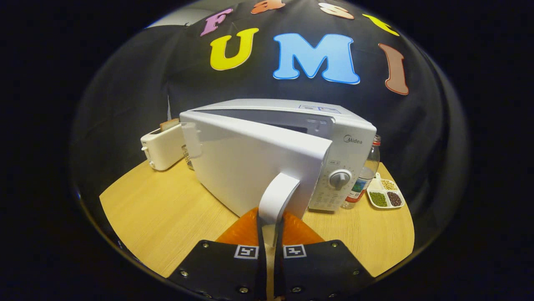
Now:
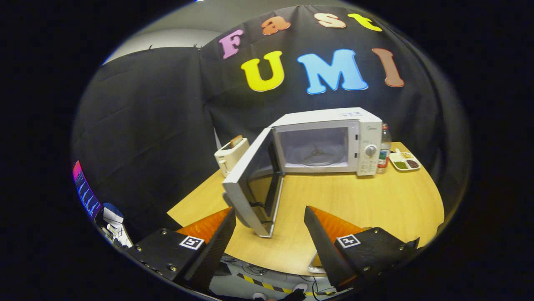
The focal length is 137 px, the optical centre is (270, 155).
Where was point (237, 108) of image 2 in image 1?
[192, 88]
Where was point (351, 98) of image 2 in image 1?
[332, 92]
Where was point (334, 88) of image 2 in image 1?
[311, 75]
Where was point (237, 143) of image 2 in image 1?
[168, 128]
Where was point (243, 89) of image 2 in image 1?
[204, 66]
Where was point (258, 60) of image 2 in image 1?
[229, 37]
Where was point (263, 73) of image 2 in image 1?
[228, 50]
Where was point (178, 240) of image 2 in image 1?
on the gripper
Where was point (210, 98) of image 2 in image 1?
[172, 75]
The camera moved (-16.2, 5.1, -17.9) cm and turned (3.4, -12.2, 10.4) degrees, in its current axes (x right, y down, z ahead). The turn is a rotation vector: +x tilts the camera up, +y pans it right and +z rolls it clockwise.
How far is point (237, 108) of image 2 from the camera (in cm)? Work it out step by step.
Same point in image 1: (192, 88)
Lens distortion: too large to triangulate
Estimated depth ≈ 95.3 cm
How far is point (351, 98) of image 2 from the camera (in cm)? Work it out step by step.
Same point in image 1: (332, 92)
Lens distortion: too large to triangulate
Estimated depth ≈ 57.9 cm
